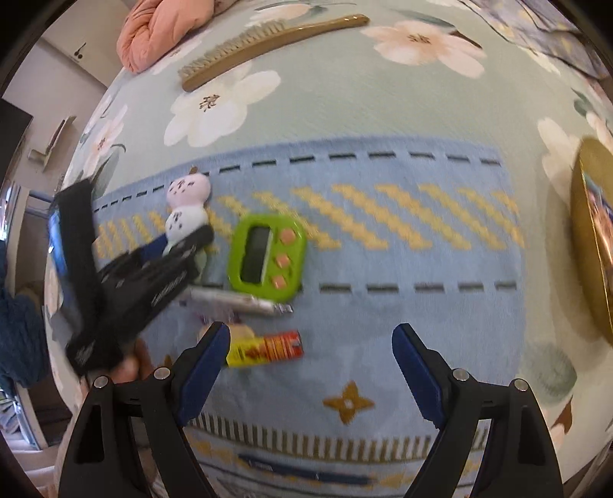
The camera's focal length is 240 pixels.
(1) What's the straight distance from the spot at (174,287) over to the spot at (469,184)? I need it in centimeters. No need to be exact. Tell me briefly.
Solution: Around 26 centimetres, point to point.
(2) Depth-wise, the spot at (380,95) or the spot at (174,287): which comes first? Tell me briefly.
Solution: I'd say the spot at (174,287).
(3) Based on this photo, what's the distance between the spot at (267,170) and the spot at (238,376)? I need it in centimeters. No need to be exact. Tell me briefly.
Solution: Straight line: 19 centimetres.
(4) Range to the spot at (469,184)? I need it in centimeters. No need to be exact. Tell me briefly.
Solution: Estimated at 17 centimetres.
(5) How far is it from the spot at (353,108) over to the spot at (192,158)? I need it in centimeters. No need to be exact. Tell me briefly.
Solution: It's about 19 centimetres.
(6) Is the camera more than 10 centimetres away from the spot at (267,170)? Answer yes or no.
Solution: Yes.
